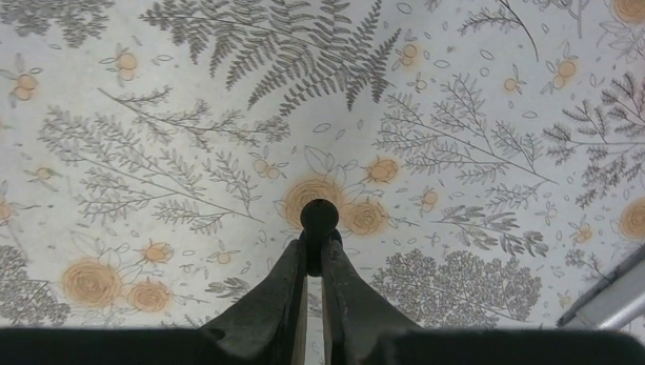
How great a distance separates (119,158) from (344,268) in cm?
23.3

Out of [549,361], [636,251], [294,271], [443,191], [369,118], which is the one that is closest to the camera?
[549,361]

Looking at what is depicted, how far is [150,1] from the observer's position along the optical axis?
0.266 meters

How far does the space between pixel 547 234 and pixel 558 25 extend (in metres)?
0.163

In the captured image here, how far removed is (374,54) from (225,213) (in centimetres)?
14.8

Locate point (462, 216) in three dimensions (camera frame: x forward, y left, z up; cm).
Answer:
(35.3, -10.8, -2.6)

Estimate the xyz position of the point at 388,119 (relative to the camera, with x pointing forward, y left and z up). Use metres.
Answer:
(0.316, -0.045, 0.043)

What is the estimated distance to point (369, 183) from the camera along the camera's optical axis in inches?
13.03

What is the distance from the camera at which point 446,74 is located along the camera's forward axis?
31.0 centimetres

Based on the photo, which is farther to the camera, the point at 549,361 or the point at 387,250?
the point at 387,250

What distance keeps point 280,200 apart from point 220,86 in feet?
0.291

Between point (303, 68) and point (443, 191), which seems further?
point (443, 191)

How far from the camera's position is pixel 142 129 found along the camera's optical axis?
292 millimetres

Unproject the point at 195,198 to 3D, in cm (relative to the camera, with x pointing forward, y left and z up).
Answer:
(31.4, 8.9, -1.1)

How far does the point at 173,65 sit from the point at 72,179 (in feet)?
0.335

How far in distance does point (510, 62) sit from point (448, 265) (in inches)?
6.36

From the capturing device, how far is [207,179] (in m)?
0.311

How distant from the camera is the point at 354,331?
0.074 m

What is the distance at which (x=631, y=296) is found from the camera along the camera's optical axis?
1.248 feet

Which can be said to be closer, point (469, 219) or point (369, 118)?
point (369, 118)

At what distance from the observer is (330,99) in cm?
30.4

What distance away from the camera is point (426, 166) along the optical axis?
333mm

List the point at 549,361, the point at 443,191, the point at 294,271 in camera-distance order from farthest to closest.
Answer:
1. the point at 443,191
2. the point at 294,271
3. the point at 549,361
